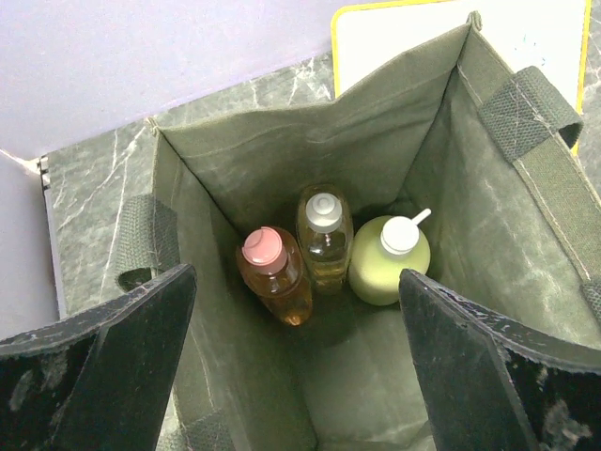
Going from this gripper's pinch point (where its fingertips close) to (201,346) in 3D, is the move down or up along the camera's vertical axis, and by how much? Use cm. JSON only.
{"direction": "down", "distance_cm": 4.3}

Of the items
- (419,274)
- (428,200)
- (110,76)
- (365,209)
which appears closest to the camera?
(419,274)

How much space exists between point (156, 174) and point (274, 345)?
0.823 feet

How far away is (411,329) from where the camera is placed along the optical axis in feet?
0.428

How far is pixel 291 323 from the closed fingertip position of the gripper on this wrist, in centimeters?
26.3

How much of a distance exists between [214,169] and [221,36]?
0.346 metres

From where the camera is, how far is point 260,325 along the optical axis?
0.361 meters

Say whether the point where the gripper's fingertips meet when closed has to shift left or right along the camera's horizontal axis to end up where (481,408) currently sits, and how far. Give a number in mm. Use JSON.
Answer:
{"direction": "right", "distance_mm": 39}

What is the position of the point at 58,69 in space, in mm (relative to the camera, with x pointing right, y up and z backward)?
(-306, 202, -463)

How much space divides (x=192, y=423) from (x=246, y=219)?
0.206 meters

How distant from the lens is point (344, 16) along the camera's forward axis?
431 millimetres

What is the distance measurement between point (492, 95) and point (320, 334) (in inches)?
12.66

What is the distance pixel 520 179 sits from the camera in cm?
21.3

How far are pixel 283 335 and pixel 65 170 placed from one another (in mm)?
420

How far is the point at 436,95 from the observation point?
25.4 centimetres

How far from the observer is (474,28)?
20.8cm

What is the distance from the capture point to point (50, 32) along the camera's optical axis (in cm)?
42.0

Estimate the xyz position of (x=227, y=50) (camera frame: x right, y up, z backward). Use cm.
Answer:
(-10.3, 25.6, -52.6)

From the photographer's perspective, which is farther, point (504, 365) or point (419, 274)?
point (419, 274)

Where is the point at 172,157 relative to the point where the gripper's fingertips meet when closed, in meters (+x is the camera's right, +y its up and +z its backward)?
(-0.076, 0.060, -0.067)

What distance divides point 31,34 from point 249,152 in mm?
363

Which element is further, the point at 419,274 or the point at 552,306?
the point at 552,306

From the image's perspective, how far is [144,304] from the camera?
0.102 m

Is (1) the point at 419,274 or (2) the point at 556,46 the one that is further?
(2) the point at 556,46

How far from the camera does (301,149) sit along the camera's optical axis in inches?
10.44

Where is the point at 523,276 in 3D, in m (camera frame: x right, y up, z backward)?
(0.138, -0.030, -0.225)

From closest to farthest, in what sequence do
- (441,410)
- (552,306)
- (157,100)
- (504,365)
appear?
(504,365)
(441,410)
(552,306)
(157,100)
